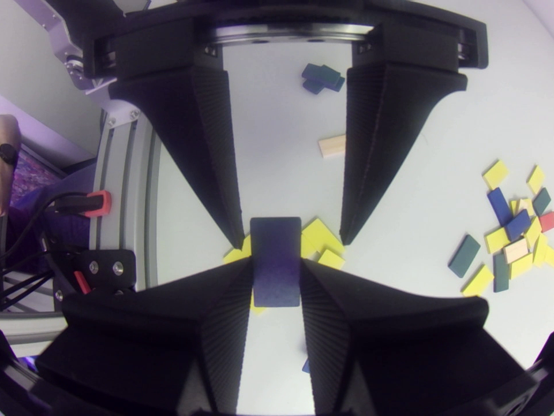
depth at point 97,380: 0.034 m
larger camera distance the dark blue brick @ 275,242 or point 281,22: the dark blue brick @ 275,242
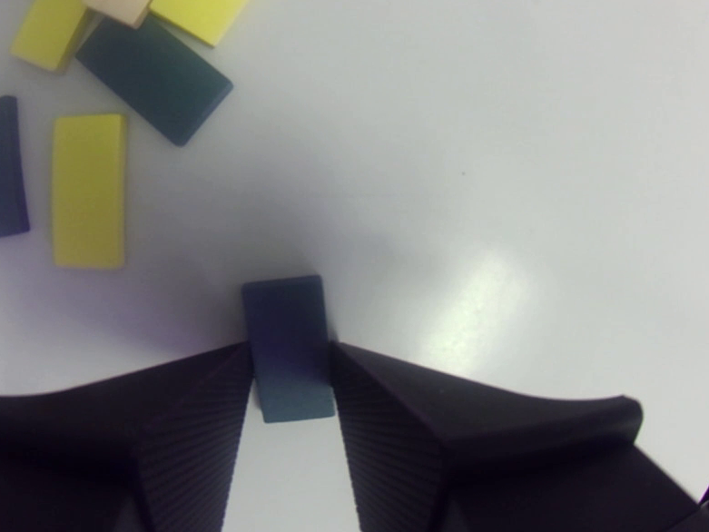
depth at the green brick @ 283,317: 0.118 m
larger camera distance point 137,76 or point 533,137: point 533,137
